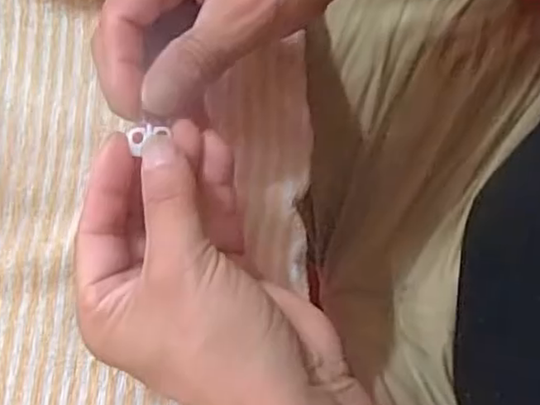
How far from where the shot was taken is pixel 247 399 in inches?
8.22

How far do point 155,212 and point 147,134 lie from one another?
0.041 metres

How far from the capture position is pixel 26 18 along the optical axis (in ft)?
1.087

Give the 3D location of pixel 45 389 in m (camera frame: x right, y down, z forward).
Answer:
(-0.105, 0.088, 0.278)

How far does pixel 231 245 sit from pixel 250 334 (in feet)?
0.216

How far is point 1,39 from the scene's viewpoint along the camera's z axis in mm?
325

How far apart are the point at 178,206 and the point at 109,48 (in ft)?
0.245

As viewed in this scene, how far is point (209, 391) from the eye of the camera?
21.1 cm

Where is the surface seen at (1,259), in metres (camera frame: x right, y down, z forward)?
(-0.131, 0.028, 0.289)

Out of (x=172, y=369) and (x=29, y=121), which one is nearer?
(x=172, y=369)

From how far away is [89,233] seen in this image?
249 mm

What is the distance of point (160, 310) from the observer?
0.725ft

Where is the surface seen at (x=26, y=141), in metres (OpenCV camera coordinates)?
(-0.126, -0.032, 0.311)

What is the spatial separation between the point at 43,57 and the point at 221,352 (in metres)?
0.204

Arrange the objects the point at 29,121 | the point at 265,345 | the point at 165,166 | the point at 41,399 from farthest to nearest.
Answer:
the point at 29,121 > the point at 41,399 > the point at 165,166 > the point at 265,345

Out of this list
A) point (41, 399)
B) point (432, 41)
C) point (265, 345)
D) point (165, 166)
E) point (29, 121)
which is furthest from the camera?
point (432, 41)

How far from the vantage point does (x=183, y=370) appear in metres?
0.215

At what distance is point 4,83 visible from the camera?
1.042 feet

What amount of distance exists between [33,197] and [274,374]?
162 mm

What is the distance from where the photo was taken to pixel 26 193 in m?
0.302

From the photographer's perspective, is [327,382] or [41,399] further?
[41,399]

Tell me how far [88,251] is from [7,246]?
0.234 ft

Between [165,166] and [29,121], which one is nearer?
[165,166]
